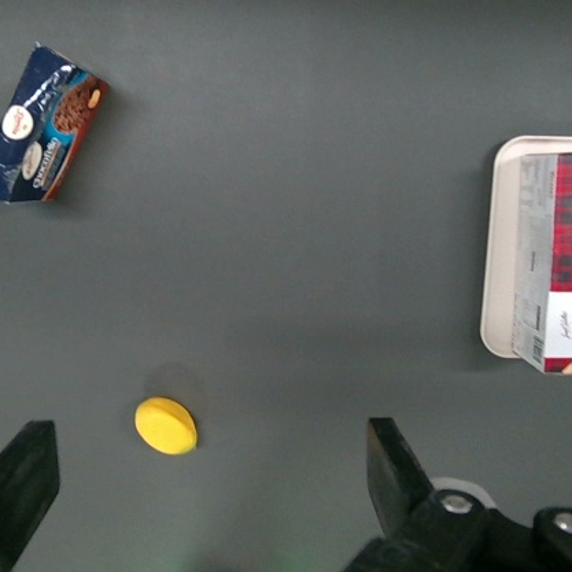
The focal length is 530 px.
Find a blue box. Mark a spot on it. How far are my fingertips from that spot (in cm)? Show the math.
Where the fingertips would meet: pixel (207, 420), depth ≈ 16.3 cm
Blue box: pixel (41, 124), depth ≈ 52.7 cm
Forward = object depth - fingertip depth = 52.7 - 16.3 = 36.4 cm
Right of the fingertips ≈ -19.2 cm
Down from the fingertips ≈ -17.8 cm
Distance = √(forward² + right² + down²) = √(36.4² + (-19.2)² + (-17.8)²) = 44.8 cm
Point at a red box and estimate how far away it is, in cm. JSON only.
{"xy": [553, 262], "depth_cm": 55.6}
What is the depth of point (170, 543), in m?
0.713
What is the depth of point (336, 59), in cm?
61.5
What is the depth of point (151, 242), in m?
0.652
